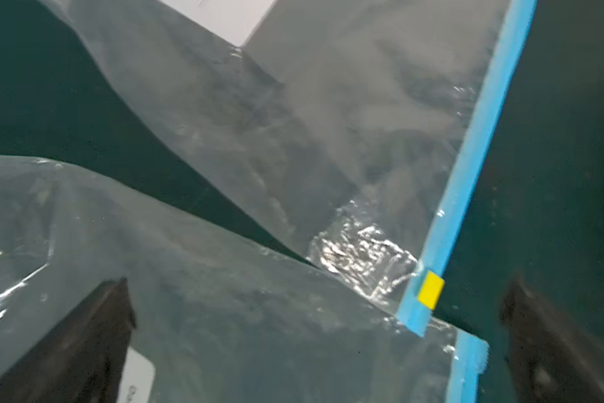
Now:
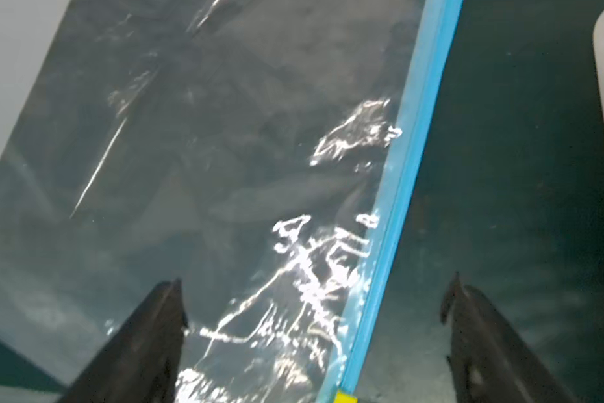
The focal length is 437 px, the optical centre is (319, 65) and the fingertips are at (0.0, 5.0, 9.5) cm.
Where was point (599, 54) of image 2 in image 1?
out of view
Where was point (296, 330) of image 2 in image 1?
[403, 218]
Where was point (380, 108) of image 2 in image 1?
[472, 79]
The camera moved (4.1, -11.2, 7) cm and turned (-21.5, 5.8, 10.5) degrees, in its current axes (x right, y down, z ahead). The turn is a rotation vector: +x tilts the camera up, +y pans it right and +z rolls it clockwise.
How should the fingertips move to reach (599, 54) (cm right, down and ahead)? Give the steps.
Match in image 1: out of view, so can't triangulate
Depth by eye ≈ 18.9 cm
Right of the camera = (x - centre x) * depth / focal length = (599 - 319) * 18.9 / 437 = 12.1 cm
Down from the camera = (y - centre y) * depth / focal length = (54 - 65) * 18.9 / 437 = -0.5 cm
Offset = (right, down, depth) - fingertips = (12.1, -0.5, 18.9) - (0.0, 5.0, 9.5) = (12.1, -5.5, 9.4) cm
Is that point where the fingertips would close? no
